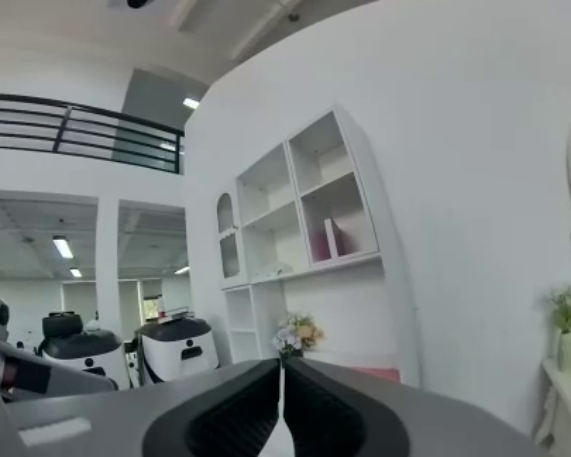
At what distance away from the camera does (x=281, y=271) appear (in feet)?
3.709

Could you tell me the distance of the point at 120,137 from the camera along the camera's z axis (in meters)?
2.239

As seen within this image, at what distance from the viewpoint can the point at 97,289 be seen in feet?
4.939

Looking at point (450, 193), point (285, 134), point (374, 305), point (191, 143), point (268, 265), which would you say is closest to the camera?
point (450, 193)

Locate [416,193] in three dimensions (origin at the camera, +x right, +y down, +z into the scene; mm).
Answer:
(541, -154, 807)

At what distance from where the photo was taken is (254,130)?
1569mm

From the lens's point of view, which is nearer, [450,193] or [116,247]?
[450,193]

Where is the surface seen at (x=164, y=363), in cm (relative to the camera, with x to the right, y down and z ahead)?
(-82.8, 88.8, 114.5)

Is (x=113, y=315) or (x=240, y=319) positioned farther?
(x=113, y=315)

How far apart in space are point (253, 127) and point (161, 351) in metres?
1.758

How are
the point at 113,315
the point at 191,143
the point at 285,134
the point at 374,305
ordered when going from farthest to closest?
the point at 191,143 > the point at 113,315 > the point at 285,134 > the point at 374,305

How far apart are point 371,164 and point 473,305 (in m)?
0.700

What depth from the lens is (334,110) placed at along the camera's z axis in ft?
2.727

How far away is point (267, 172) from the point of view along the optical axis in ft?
4.083

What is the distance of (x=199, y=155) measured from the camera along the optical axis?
2217mm

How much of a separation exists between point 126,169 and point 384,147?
8.194 feet

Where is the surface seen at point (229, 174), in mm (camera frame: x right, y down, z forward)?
(-464, -455, 1733)

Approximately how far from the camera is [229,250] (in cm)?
123.7

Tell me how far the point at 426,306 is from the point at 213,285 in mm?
1584

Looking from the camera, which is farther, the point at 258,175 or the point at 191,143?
the point at 191,143

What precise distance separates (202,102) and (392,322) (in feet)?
9.838

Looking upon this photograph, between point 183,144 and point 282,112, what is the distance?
1.886 metres

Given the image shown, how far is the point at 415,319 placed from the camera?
739mm
